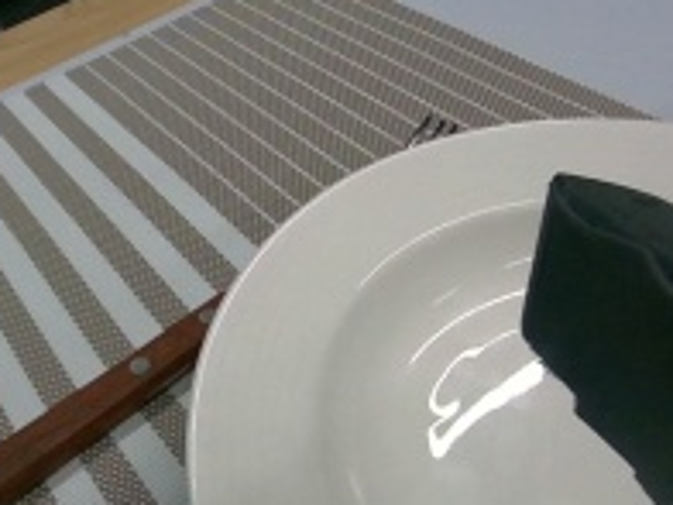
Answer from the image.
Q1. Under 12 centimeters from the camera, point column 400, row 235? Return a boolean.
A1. false

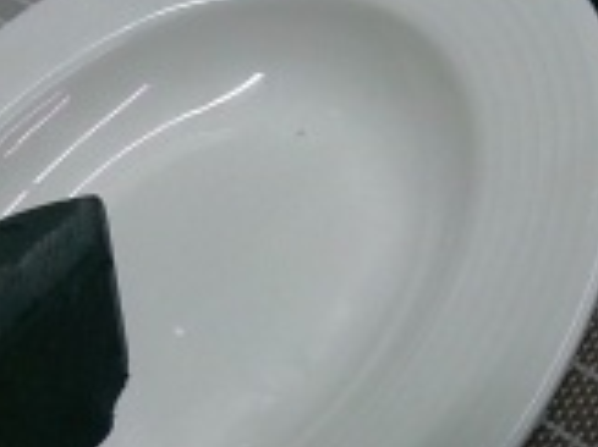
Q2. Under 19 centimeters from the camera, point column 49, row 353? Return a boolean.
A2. true

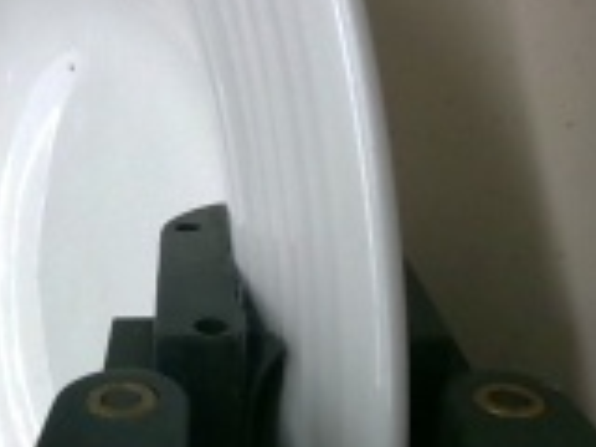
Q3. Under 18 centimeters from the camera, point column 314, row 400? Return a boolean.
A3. true

